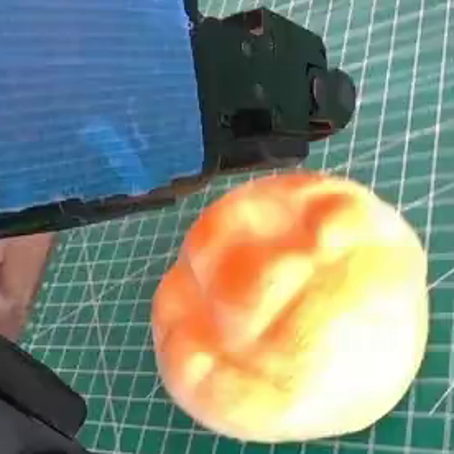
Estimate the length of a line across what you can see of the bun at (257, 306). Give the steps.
Physical size ≈ 7.5 cm
Endpoints: (152, 306), (428, 306)
Apparent size = 428 - 152 = 276 px
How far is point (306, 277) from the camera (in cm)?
15.7
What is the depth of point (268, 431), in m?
0.167
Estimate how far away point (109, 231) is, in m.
0.277
